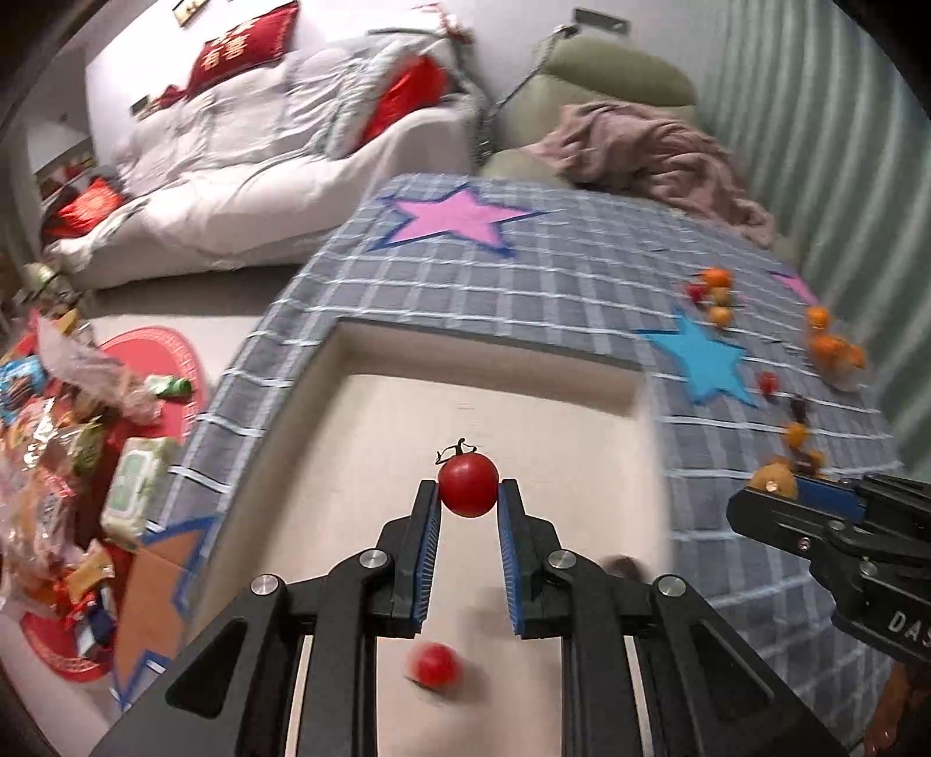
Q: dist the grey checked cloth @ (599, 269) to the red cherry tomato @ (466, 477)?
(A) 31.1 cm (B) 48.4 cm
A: (A) 31.1 cm
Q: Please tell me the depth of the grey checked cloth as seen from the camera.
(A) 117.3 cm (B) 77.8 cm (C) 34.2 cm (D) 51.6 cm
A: (C) 34.2 cm
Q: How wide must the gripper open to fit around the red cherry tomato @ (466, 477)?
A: 1.9 cm
